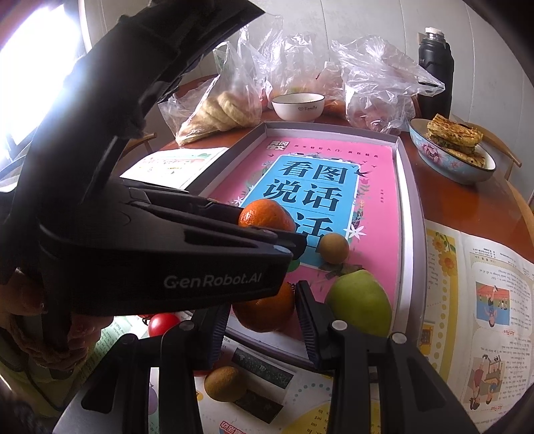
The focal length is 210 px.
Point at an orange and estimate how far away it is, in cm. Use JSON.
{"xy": [262, 315], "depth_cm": 9.7}
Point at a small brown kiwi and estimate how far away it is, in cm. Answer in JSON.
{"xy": [225, 385], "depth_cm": 9.5}
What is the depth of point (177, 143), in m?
0.458
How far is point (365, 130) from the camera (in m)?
0.255
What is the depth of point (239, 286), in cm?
6.2
